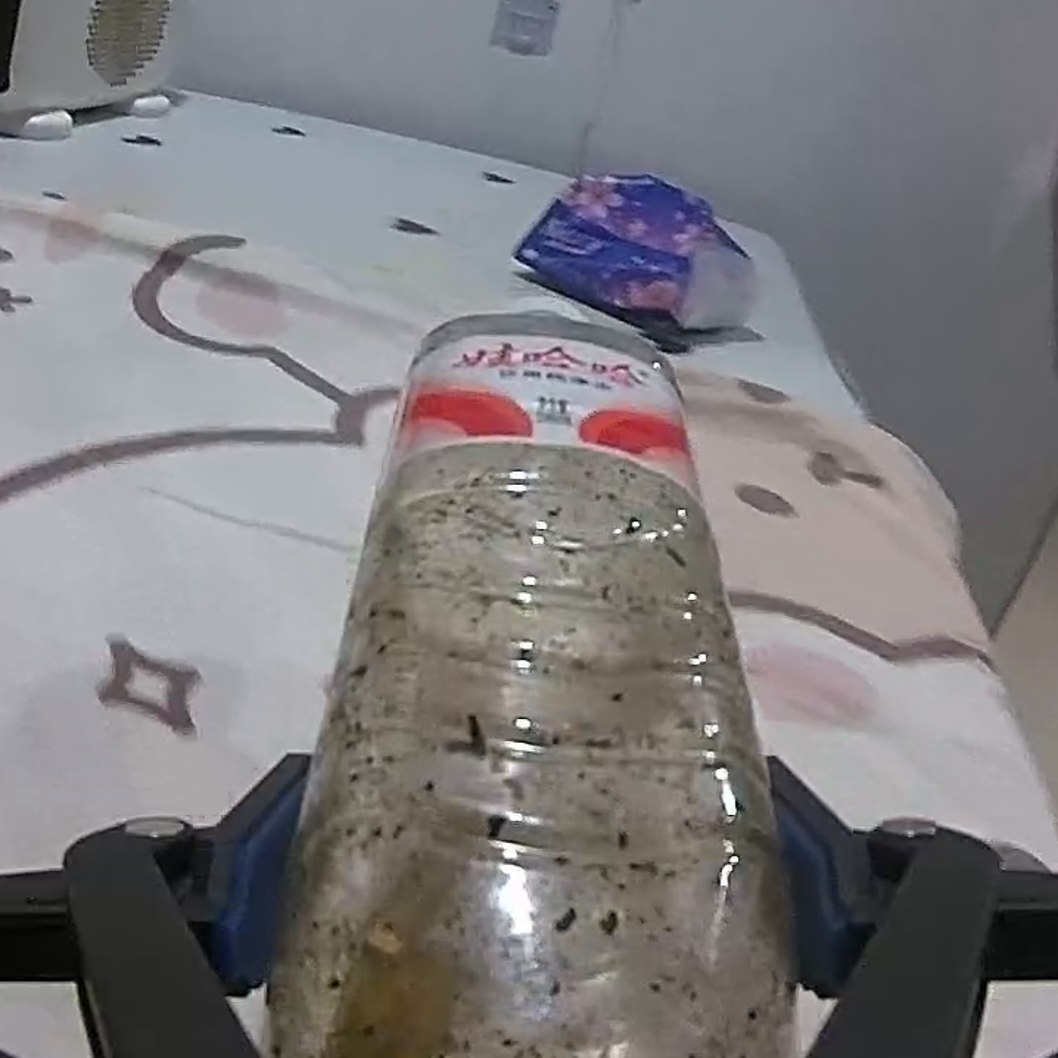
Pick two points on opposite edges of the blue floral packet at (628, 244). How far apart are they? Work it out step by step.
True size ≈ 13.3 cm
Edges: (546, 209), (753, 298)
Size in the image = √((753 - 546)² + (298 - 209)²) = 225 px
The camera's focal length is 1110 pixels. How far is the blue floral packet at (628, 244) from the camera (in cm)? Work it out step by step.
Distance from the camera = focal length × true size / size in the image = 1110 × 13.3 / 225 = 65.6 cm
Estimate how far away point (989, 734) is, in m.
0.32
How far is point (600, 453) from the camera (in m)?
0.16
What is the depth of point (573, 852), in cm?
11.2
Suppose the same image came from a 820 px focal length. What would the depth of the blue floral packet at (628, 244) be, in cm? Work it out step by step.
Distance from the camera = focal length × true size / size in the image = 820 × 13.3 / 225 = 48.5 cm
